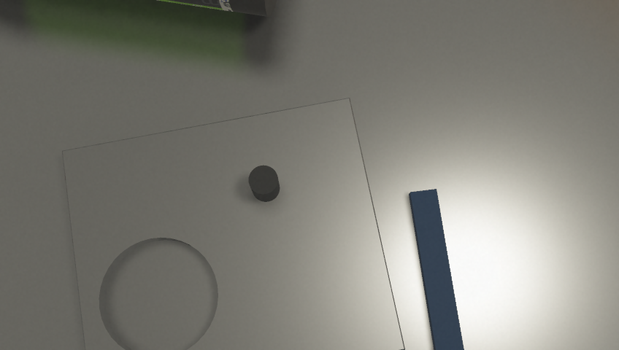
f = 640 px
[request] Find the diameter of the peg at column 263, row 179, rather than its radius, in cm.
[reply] 1.2 centimetres
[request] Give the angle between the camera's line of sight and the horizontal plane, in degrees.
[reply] 77°
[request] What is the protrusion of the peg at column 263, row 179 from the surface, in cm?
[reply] 1.7 centimetres
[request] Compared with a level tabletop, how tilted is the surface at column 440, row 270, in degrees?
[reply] 0°
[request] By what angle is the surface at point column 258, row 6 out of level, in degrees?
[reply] 89°
